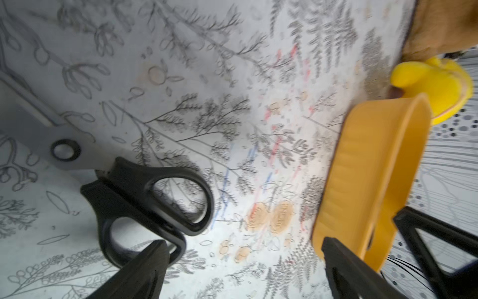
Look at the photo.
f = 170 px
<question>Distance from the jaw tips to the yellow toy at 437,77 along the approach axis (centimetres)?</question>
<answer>20.6 cm.</answer>
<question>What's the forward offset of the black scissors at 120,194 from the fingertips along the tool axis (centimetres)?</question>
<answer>0.7 cm from the fingertips.</answer>
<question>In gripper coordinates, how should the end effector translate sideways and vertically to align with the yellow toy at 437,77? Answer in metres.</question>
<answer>Aligning the claw with the yellow toy at 437,77 in the gripper's frame takes 0.290 m right and 0.066 m up.</answer>
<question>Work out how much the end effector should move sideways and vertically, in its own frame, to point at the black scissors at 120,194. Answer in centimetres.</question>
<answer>The gripper should go 6.4 cm left and 2.8 cm up.</answer>
